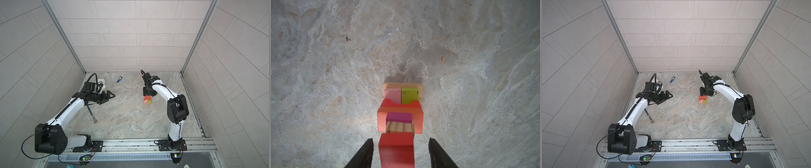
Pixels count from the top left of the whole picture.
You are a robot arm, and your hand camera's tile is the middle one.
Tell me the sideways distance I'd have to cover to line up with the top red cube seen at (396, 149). 0.2 centimetres to the left.
